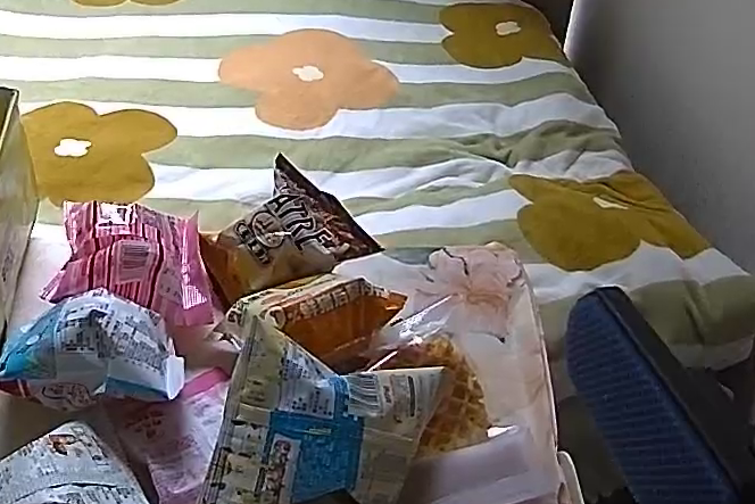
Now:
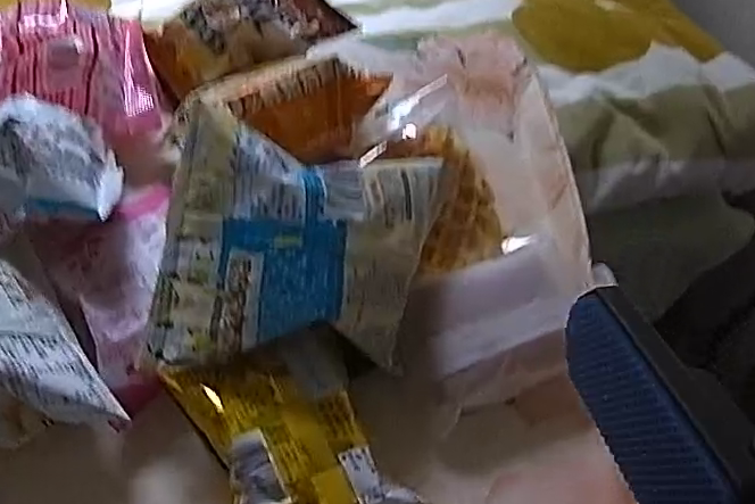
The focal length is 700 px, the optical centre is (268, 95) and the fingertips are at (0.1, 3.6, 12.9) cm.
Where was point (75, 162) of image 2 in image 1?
[147, 351]
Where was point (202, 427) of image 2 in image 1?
out of view
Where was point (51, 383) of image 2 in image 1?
out of view
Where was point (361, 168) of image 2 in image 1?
[377, 375]
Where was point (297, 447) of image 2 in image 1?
out of view
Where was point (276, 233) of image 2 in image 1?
[311, 425]
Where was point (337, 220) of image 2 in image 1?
[357, 416]
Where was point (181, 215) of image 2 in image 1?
[236, 406]
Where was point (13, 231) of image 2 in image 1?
[91, 401]
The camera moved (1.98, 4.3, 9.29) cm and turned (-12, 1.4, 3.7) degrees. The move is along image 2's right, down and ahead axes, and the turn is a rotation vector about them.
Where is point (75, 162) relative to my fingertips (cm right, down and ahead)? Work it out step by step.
Same point in image 1: (147, 351)
Lens distortion: large, but it mostly cancels out here
Corrected for the turn = (147, 351) rotated by (12, -1.4, -3.7) degrees = (148, 203)
Disparity in x = 148 - 75 = 73 px
Pixels from centre = 148 - 268 = -120 px
Depth = (focal length × move right - pixels from centre × move ahead) / disparity = (700 × 1.98 - (-120) × 9.29) / 73 = (1386 - (-1114.8)) / 73 = 2500.8 / 73 = 34.3 cm
Right of the camera ≈ -9.7 cm
Down from the camera ≈ 3.3 cm
From the fingertips = (right, down, depth) - fingertips = (-9.7, 3.3, 34.3) - (0.1, 3.6, 12.9) = (-9.8, -0.3, 21.4) cm
Between the fingers? no
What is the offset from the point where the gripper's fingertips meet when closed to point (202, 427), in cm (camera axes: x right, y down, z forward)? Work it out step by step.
Same point in image 1: out of view, so can't triangulate
Estimated depth ≈ 28.2 cm
Right of the camera ≈ -2.9 cm
Down from the camera ≈ 14.6 cm
From the fingertips = (right, down, depth) - fingertips = (-2.9, 14.6, 28.2) - (0.1, 3.6, 12.9) = (-3.0, 11.0, 15.3) cm
Between the fingers? no
